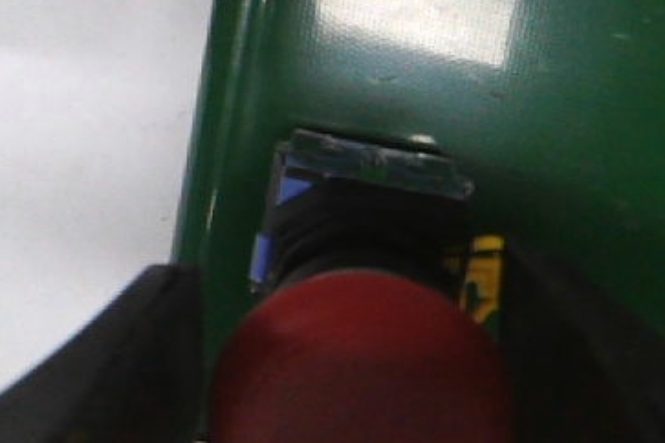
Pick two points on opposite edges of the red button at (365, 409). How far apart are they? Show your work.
Physical size ≈ 3.6 cm
Edge pixels: (211, 413), (509, 406)
Apparent size = √((509 − 211)² + (413 − 406)²) = 298 px
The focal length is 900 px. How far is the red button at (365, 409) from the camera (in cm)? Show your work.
Depth = focal length × physical size / apparent size = 900 × 3.6 / 298 = 10.9 cm
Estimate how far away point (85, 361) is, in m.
0.091
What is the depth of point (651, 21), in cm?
18.3
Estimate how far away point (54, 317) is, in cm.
25.6
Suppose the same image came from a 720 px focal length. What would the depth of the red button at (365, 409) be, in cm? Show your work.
Depth = focal length × physical size / apparent size = 720 × 3.6 / 298 = 8.7 cm
